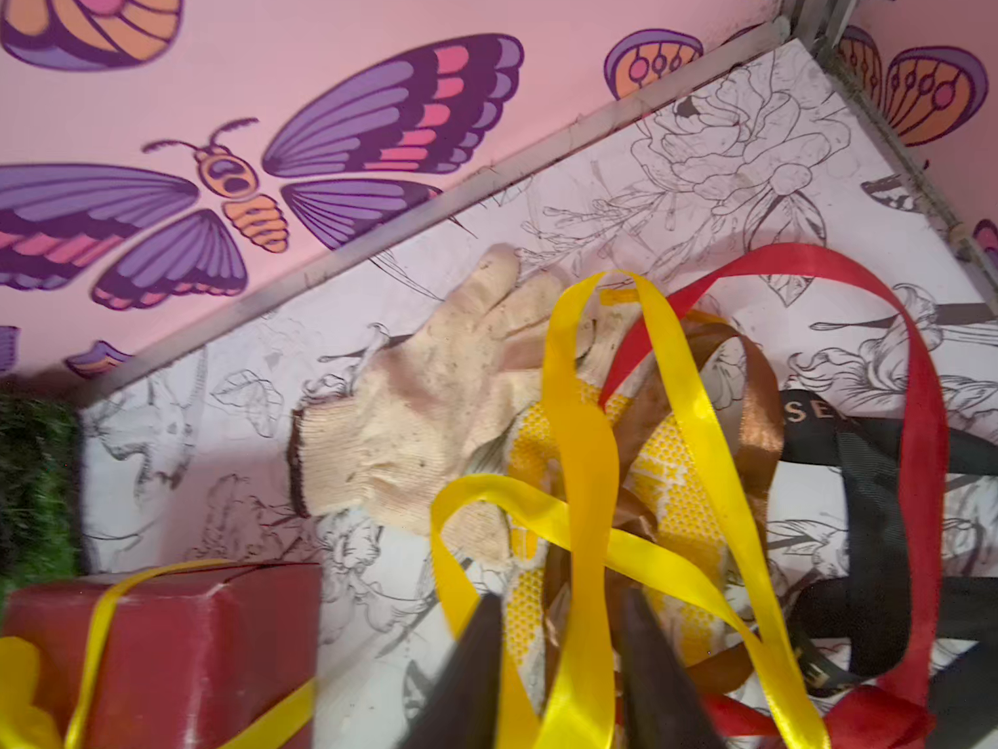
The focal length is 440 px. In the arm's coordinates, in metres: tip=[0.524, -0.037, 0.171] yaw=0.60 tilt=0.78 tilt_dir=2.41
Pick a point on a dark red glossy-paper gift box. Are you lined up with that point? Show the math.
Dark red glossy-paper gift box: at (210, 653)
Going straight down, the gripper lands at: (622, 553)
Error right in the image ≈ -0.182 m
Error up in the image ≈ -0.041 m
Image right, in the arm's axes = (cos(yaw), sin(yaw)) = (cos(0.60), sin(0.60)) = (0.825, 0.565)
Image up, in the arm's axes = (-sin(yaw), cos(yaw)) = (-0.565, 0.825)
Move = error right · image right + error up · image up = -0.182 · (0.825, 0.565) + (-0.041) · (-0.565, 0.825) = (-0.127, -0.137) m
Target = tip + move = (0.524, -0.037) + (-0.127, -0.137) = (0.397, -0.174) m
Length of the move = √((-0.127)² + (-0.137)²) = 0.187 m
Lined up (within 0.02 m)? 0.187 ≥ 0.02, so no
